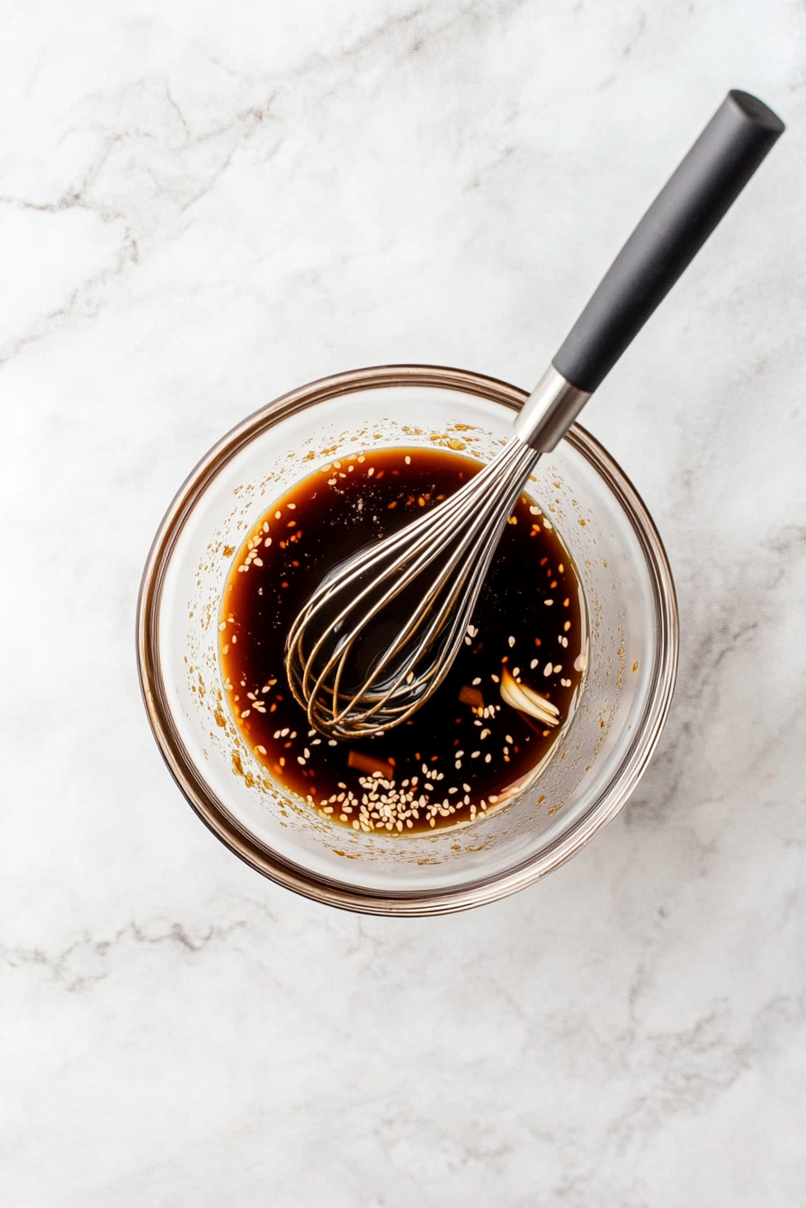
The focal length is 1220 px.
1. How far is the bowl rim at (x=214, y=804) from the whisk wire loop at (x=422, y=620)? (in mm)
Roughly 99 millimetres
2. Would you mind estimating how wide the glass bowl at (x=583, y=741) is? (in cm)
Roughly 19.5 centimetres
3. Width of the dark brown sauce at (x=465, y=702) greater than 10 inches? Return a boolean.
False
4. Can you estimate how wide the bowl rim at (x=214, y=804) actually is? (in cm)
Roughly 19.1 centimetres
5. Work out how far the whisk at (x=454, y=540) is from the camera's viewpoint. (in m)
Roughly 0.427 metres
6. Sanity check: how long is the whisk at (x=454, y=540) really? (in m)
Roughly 0.257 metres
